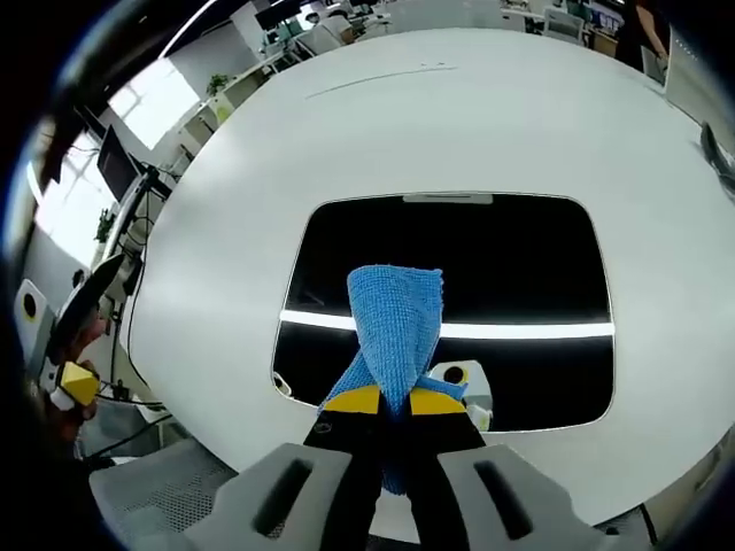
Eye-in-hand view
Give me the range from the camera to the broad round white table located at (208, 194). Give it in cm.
approximately 30.6cm

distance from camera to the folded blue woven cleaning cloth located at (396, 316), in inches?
approximately 4.2in

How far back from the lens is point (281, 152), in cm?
approximately 27.0cm

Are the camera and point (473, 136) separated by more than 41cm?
no

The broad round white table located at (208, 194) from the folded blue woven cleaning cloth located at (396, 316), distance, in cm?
approximately 38.5cm

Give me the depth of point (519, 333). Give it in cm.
approximately 11.9cm

